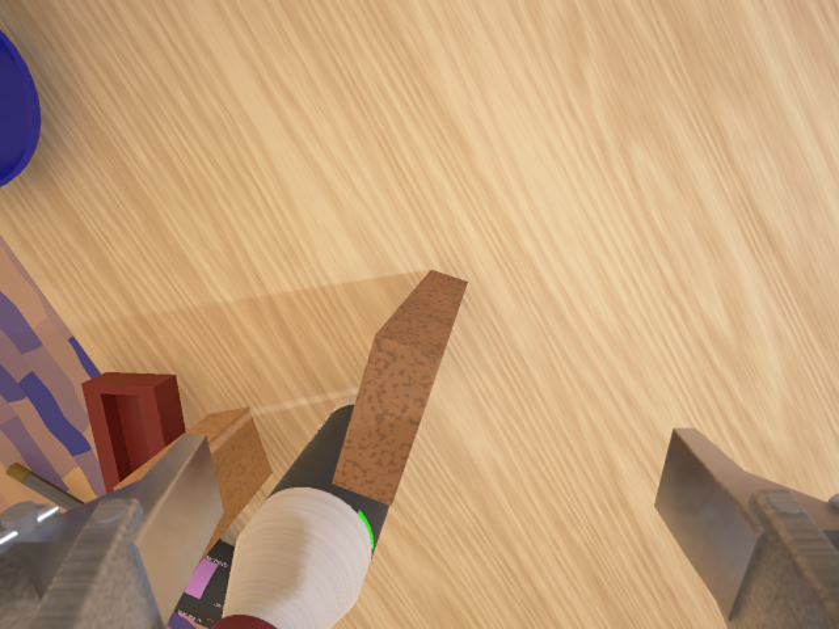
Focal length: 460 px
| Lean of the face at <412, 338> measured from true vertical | 0° |
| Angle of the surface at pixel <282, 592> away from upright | 22° |
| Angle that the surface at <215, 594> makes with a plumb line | 51° |
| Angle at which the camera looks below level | 72° |
